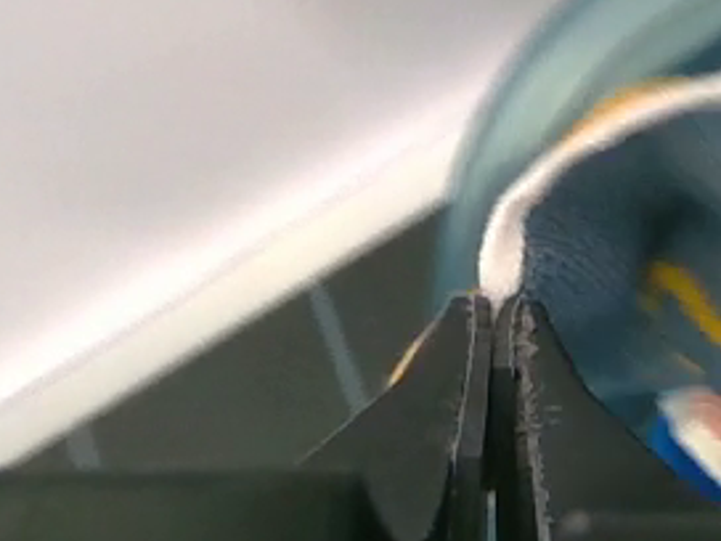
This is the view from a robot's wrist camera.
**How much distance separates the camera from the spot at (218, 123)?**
27.2 cm

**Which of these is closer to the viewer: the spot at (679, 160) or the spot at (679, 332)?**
The spot at (679, 160)

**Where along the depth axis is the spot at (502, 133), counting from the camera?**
20.3 cm

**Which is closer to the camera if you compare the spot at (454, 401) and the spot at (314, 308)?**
The spot at (454, 401)

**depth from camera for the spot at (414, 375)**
11.2 cm

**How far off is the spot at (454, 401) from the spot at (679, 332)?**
9.6 cm

